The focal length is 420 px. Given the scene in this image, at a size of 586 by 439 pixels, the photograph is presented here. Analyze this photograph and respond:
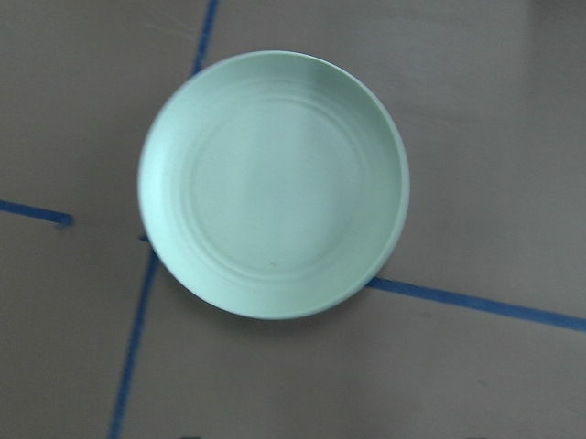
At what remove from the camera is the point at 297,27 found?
0.404m

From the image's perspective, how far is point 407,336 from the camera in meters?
0.351

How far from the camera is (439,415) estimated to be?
1.114 feet

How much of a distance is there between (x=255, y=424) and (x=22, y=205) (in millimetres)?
306

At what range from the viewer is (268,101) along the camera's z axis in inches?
15.32

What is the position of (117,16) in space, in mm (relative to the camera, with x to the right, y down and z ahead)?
(-180, -206, 431)

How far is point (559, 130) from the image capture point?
1.180 feet

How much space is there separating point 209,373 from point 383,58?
323 mm

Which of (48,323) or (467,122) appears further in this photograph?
(48,323)

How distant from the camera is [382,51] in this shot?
39.0cm

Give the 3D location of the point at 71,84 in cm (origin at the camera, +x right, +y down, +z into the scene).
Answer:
(-22.5, -13.5, 42.7)

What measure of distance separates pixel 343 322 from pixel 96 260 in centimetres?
23.6

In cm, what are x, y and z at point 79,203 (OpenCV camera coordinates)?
(-20.7, -1.4, 40.8)

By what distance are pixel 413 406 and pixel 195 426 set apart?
0.184 m

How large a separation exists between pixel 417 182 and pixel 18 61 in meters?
0.421

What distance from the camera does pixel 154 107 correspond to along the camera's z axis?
1.351 ft

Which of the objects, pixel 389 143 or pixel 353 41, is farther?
pixel 353 41

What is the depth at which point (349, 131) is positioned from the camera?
14.72 inches

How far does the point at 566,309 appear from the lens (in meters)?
0.339

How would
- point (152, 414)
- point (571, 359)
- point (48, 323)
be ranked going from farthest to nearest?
point (48, 323) > point (152, 414) > point (571, 359)

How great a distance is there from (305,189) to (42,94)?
289 millimetres

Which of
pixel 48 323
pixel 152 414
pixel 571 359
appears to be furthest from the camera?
pixel 48 323

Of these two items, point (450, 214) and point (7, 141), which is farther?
point (7, 141)
